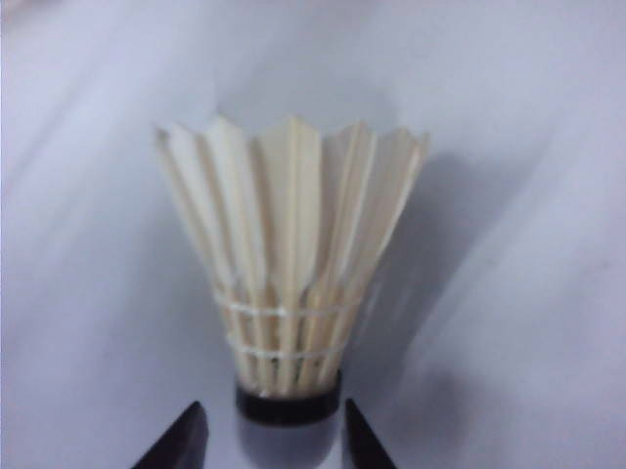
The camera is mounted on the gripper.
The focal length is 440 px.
> What's the left-right separation from the fingertips to the shuttlecock in m? Use signs: + is right.
0.003
> How far forward of the tool tip is the shuttlecock, along the tool axis in m?
0.015
> Up or down relative to the camera picture to get the arm pointing at the shuttlecock?
up
